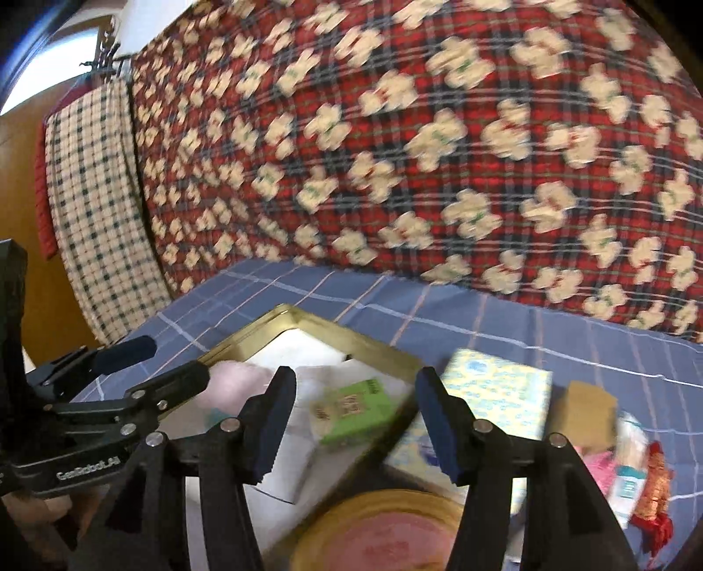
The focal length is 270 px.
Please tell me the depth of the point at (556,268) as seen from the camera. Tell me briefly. The point at (556,268) appears at a camera distance of 30.7 centimeters.
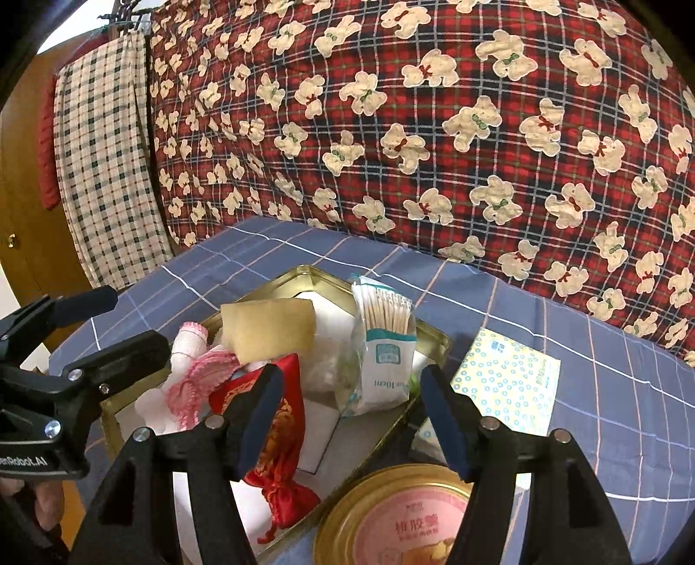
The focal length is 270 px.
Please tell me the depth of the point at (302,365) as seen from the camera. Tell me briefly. The point at (302,365) appears at a camera distance of 19.7 centimeters.
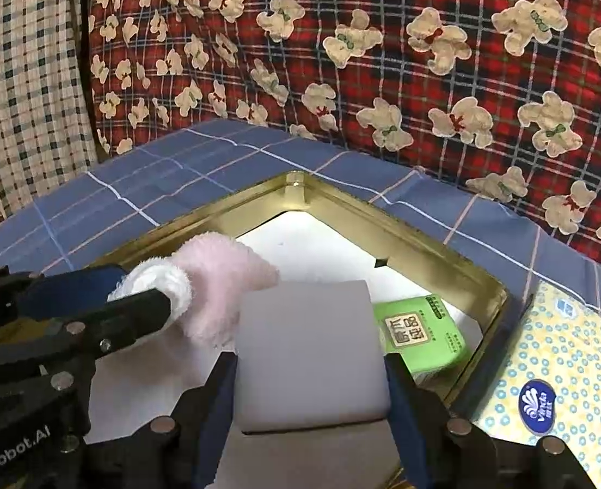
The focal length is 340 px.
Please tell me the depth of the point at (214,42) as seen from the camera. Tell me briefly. The point at (214,42) appears at a camera distance of 47.5 centimeters.
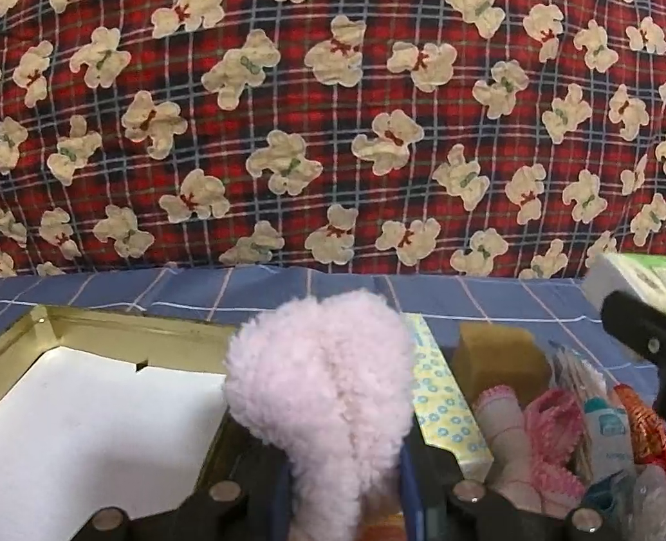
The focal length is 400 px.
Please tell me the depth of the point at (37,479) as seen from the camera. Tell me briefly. The point at (37,479) appears at a camera distance of 15.2 centimeters.
